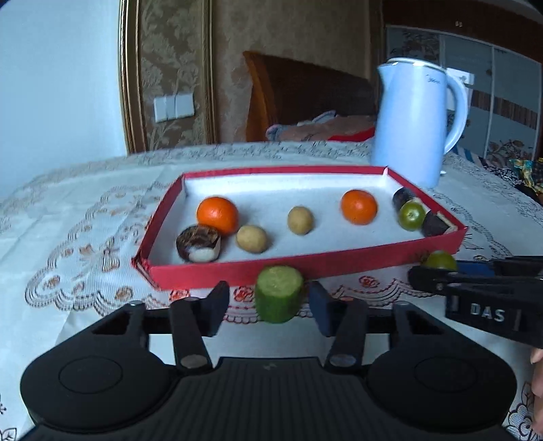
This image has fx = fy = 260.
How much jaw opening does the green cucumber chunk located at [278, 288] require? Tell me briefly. Probably around 29 mm.
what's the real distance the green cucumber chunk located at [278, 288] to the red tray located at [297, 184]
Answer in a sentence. My estimate is 224 mm.
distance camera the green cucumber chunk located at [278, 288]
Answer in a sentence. The camera is 160 mm from the green cucumber chunk located at [278, 288].
